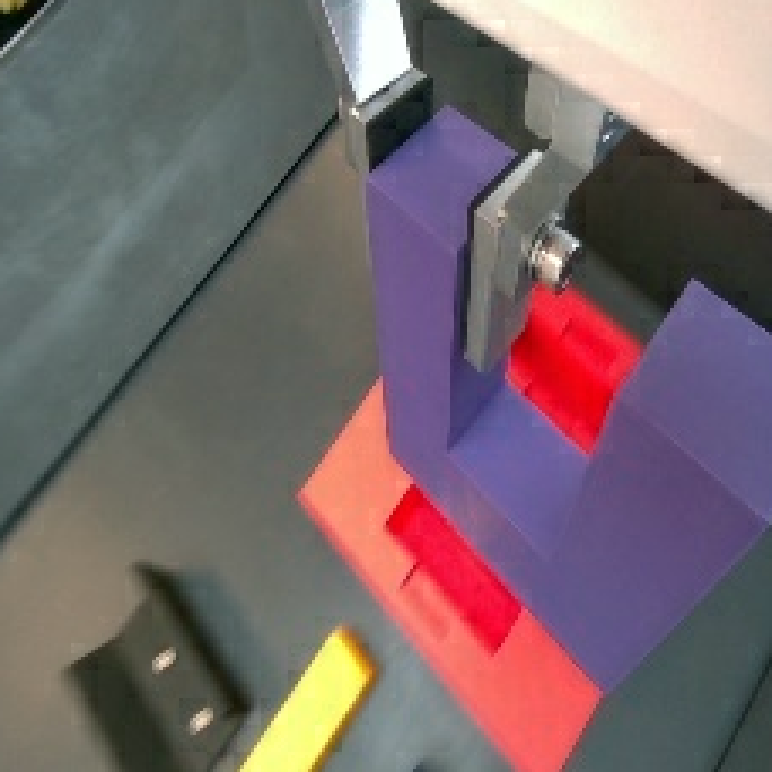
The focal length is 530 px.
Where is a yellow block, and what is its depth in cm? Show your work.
Location: (296, 743)
Edge pixels: (268, 727), (319, 761)
Size in pixels = sqrt((319 - 268)^2 + (761 - 727)^2) = 61 px
Real size ≈ 4.1 cm
Distance = focal length * real size / size in pixels = 530 * 4.1 / 61 = 35.6 cm
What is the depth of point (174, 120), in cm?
50.3
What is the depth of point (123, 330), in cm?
50.8
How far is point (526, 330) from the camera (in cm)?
42.4
